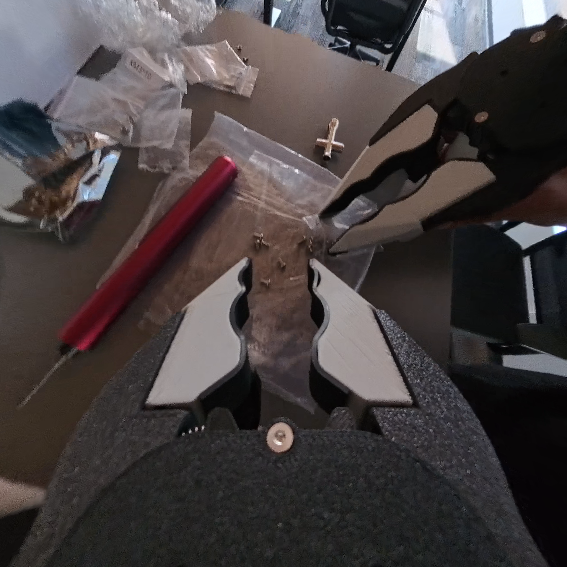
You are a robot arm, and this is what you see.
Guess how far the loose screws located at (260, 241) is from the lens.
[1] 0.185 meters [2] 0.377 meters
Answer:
1
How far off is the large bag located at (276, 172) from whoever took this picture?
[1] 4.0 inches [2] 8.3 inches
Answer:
2
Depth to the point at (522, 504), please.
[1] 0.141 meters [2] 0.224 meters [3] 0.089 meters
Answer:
1
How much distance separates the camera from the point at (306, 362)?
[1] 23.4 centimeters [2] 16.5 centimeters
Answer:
2
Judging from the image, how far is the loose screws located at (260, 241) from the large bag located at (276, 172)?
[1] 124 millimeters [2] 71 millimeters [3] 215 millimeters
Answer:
2
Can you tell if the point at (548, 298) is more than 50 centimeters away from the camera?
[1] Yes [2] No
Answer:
1
